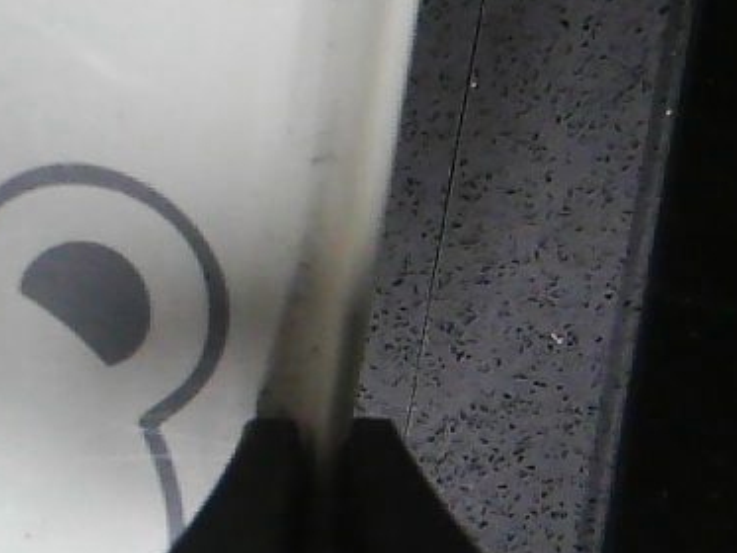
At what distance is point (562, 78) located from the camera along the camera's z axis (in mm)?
290

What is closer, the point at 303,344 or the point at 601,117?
the point at 303,344

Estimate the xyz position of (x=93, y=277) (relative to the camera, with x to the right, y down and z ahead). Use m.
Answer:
(-0.038, 0.000, 0.134)

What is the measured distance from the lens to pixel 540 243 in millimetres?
289

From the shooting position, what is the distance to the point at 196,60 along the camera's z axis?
0.425 ft

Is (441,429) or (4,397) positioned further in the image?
(441,429)

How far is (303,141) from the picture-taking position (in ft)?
0.430

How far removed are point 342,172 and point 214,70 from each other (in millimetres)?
22

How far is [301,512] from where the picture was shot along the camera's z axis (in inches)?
4.19

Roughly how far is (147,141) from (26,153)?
0.053ft

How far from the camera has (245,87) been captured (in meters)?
0.131

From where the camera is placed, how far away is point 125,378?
13.6cm

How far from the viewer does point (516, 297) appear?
0.288m

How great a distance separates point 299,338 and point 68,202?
36mm

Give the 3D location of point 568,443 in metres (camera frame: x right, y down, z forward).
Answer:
(0.057, 0.048, 0.287)

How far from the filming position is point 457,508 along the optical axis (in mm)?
286

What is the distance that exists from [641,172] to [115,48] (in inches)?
7.77

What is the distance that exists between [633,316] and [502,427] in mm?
49

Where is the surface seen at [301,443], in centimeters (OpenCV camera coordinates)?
(-0.7, 1.9, 11.0)

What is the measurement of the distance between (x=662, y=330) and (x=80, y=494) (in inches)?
7.58

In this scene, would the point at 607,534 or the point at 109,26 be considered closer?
the point at 109,26
